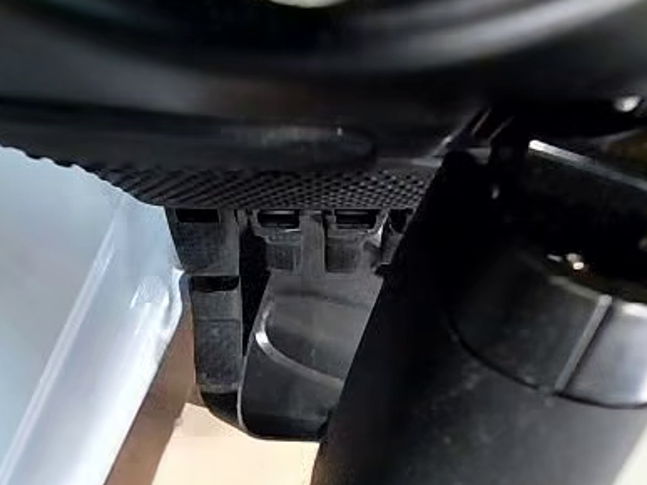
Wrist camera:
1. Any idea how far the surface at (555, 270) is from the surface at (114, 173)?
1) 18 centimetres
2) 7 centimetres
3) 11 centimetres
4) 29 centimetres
2) 7 centimetres
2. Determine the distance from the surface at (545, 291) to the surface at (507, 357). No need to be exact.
1 centimetre.
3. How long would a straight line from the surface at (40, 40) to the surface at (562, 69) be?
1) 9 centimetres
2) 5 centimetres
2) 5 centimetres
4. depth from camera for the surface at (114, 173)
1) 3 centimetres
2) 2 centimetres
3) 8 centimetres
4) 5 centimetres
3) 8 centimetres
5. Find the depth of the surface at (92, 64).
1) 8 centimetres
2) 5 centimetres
2) 5 centimetres
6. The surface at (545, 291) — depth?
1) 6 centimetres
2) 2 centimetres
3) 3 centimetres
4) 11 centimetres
1) 6 centimetres
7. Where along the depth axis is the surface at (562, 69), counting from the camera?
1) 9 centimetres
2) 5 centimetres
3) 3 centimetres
2) 5 centimetres
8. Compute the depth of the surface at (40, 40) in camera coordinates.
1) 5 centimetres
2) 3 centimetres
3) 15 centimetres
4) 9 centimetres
1) 5 centimetres
